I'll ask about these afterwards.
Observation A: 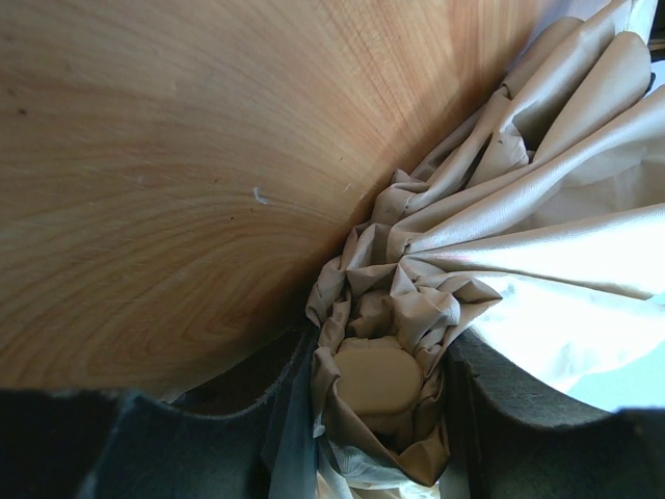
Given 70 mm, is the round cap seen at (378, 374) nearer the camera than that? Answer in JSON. {"answer": false}
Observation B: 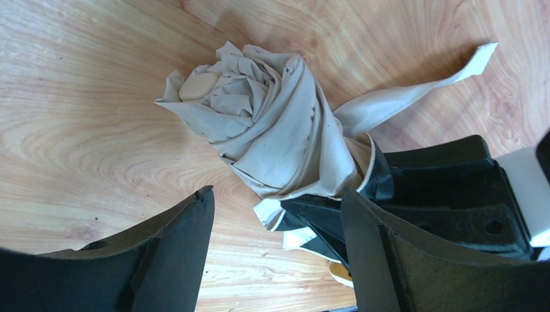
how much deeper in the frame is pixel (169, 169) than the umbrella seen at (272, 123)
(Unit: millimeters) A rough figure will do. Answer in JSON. {"answer_mm": 34}
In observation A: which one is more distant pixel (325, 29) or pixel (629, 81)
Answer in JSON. {"answer": "pixel (629, 81)"}
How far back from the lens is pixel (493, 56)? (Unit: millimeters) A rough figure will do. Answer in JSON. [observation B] {"answer_mm": 271}
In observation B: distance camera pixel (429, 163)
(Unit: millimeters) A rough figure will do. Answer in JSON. {"answer_mm": 176}
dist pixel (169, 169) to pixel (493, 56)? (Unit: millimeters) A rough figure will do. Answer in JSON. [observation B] {"answer_mm": 313}
